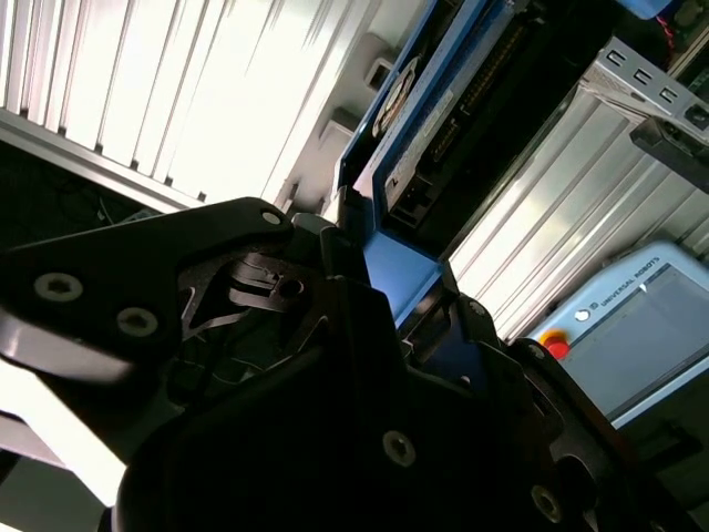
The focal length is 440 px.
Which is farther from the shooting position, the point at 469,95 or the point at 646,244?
the point at 646,244

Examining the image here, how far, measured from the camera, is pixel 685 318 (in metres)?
0.54

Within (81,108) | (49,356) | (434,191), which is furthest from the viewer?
(81,108)

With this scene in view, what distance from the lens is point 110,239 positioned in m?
0.08

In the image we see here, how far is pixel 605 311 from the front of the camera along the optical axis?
0.53 meters

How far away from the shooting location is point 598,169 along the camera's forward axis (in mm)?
476

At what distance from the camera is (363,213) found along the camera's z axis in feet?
0.48

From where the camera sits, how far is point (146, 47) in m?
0.42

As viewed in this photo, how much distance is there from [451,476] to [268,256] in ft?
0.20

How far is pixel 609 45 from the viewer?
25.8 cm

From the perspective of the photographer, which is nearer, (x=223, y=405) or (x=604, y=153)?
(x=223, y=405)

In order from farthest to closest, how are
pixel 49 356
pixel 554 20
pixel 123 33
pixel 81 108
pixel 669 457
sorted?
pixel 669 457
pixel 81 108
pixel 123 33
pixel 554 20
pixel 49 356

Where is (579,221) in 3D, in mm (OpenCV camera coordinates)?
(265, -50, 509)

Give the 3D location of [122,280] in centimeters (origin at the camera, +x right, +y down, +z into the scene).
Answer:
(-3.9, 0.3, 7.3)

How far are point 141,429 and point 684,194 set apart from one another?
593mm

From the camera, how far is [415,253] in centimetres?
13.2

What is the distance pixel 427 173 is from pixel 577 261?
47.9 centimetres

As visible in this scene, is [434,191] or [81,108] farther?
[81,108]

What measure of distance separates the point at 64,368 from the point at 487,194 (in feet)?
0.36

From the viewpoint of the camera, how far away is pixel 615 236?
0.52 meters

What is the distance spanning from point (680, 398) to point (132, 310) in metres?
2.31

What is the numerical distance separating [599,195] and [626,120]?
0.275 ft

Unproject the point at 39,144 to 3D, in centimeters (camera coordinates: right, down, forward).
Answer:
(-34.3, -13.0, 47.4)
